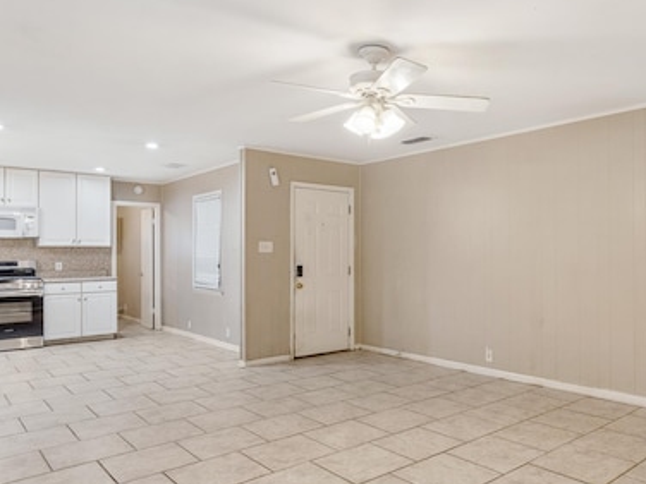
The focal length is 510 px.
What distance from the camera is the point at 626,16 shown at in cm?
248

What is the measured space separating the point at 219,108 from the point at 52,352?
4570 millimetres

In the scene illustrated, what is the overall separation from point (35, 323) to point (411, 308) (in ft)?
16.9

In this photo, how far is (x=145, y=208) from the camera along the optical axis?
31.2 ft

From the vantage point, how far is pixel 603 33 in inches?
106

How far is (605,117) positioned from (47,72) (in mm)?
4335

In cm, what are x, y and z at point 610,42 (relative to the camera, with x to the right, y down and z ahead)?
(169, -118, 279)

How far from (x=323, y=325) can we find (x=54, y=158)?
4.10 meters

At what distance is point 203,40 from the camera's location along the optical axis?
3.14m

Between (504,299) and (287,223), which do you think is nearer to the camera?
(504,299)

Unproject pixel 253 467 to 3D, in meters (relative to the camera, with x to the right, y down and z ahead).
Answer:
(-0.40, 1.37, 3.12)

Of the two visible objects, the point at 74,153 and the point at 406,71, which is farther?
the point at 74,153

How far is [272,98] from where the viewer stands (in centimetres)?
421

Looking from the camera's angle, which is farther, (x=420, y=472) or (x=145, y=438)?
(x=145, y=438)

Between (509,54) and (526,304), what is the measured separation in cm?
265

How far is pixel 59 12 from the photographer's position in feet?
9.48

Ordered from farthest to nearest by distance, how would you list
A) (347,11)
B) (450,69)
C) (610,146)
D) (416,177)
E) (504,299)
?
(416,177) → (504,299) → (610,146) → (450,69) → (347,11)

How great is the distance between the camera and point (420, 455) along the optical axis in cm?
315

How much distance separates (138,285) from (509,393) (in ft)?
25.4

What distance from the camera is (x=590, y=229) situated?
4.26 meters

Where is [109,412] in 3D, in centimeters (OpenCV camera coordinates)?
(-171, 141, 441)

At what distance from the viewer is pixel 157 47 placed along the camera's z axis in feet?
10.8

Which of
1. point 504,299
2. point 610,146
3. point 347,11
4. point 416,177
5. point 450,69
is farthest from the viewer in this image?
point 416,177
